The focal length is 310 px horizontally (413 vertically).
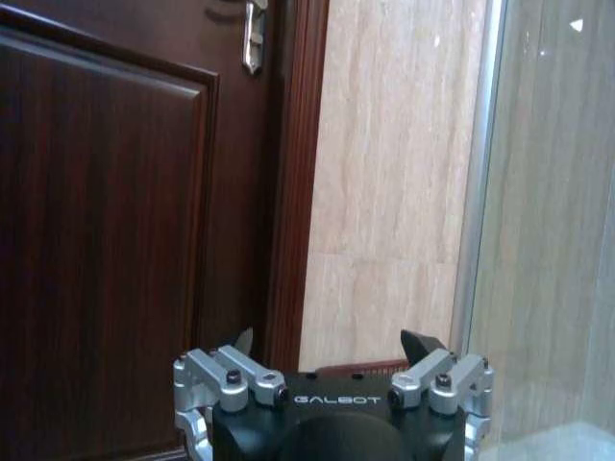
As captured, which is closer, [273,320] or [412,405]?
[412,405]

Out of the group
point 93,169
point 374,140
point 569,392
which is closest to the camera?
point 93,169

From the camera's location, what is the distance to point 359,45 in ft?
2.301

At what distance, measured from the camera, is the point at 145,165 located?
0.617 meters

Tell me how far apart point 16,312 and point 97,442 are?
23.7 centimetres

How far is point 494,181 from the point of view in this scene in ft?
2.917

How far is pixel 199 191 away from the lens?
2.176 ft

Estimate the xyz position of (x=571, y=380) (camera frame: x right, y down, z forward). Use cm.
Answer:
(99.7, 42.7, 120.6)

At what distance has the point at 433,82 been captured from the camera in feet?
2.636

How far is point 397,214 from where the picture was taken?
2.552 feet

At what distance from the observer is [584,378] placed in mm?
1241

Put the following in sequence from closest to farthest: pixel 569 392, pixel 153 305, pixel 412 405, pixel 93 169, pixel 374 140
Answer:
pixel 412 405
pixel 93 169
pixel 153 305
pixel 374 140
pixel 569 392

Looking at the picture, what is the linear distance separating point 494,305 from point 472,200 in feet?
0.847

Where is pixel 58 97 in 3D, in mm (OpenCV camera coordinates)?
(-447, -179, 549)

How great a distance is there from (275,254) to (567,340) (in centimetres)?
119.3

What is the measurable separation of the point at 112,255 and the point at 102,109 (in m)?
0.207

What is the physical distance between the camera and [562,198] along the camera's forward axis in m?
1.089

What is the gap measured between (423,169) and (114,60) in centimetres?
69.9

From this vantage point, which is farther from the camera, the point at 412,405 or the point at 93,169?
the point at 93,169

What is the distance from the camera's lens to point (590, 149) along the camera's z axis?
1.191 metres

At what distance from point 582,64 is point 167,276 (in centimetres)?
145.2

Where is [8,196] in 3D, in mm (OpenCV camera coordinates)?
(-516, -47, 530)

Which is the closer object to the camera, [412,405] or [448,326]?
[412,405]
